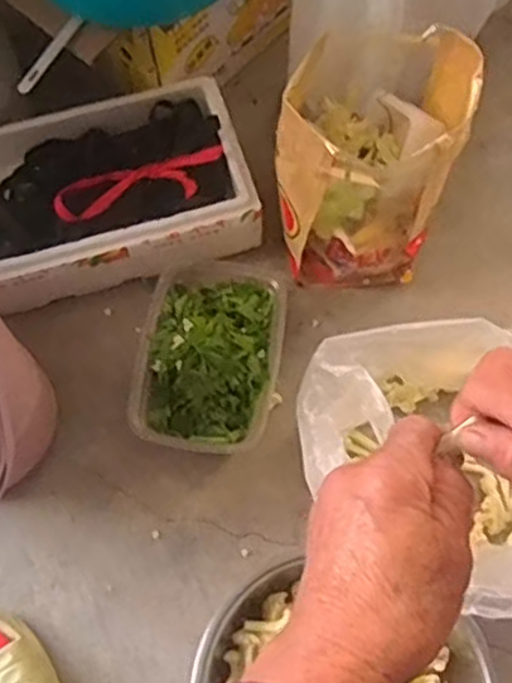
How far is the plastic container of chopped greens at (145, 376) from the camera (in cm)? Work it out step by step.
Edges: (224, 261), (193, 452)
Physical size: about 20.4 cm
Apparent size = sqrt((224 - 193)^2 + (452 - 261)^2) = 193 px
Focal length: about 780 px
Distance = focal length * physical size / apparent size = 780 * 20.4 / 193 = 82.4 cm
